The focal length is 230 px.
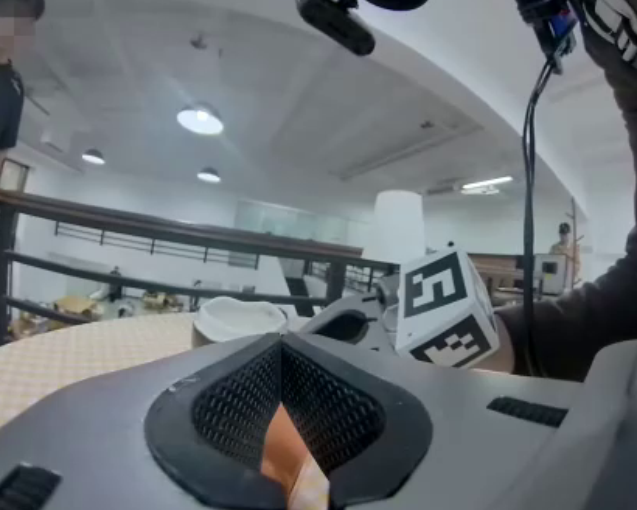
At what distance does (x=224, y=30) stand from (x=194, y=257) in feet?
15.348

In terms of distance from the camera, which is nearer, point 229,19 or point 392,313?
point 392,313

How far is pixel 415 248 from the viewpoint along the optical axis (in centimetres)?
54.2

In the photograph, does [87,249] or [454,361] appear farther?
[87,249]

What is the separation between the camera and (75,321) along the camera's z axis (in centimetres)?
53.5

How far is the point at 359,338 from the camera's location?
0.764 ft

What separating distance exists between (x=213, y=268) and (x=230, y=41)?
4.655 metres

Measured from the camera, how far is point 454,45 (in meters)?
1.181

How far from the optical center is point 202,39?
5.947 feet

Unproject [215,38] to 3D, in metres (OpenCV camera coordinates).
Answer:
(-1.085, -2.449, 1.819)

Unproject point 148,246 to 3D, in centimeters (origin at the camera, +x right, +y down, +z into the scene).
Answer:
(-399.1, -9.5, 469.8)

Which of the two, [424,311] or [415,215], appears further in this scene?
[415,215]

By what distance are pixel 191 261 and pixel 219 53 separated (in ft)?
14.578

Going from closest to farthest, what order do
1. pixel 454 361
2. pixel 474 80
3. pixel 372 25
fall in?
pixel 454 361 < pixel 372 25 < pixel 474 80

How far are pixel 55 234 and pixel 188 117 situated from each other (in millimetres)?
5370

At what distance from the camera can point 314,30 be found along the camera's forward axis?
91.3cm

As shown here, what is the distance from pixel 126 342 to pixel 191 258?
5.441 meters

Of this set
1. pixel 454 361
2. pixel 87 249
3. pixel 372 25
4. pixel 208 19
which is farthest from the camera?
pixel 87 249

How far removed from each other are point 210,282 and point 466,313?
19.021ft

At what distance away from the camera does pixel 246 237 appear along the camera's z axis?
0.752m

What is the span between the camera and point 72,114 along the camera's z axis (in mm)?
2327

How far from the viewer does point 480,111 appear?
1416 mm

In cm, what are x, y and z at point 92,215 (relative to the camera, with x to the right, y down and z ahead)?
(-69.7, -10.1, 52.4)
